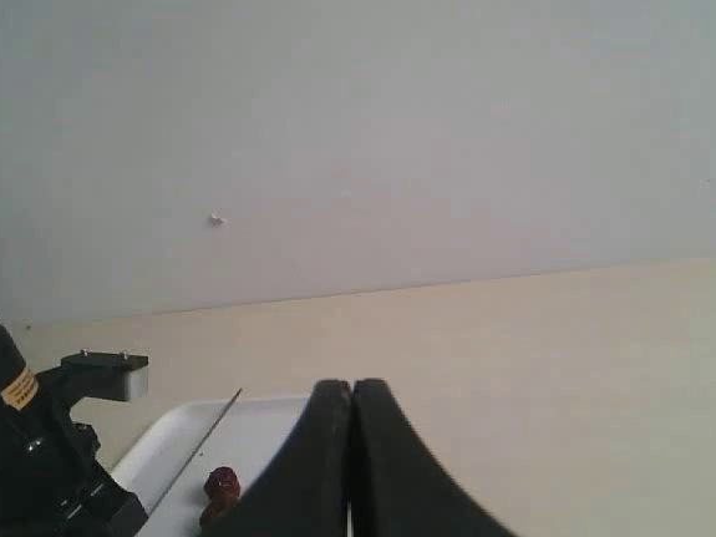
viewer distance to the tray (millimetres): 536
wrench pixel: Wrench not visible
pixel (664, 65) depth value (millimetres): 581
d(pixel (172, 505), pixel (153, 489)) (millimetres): 30
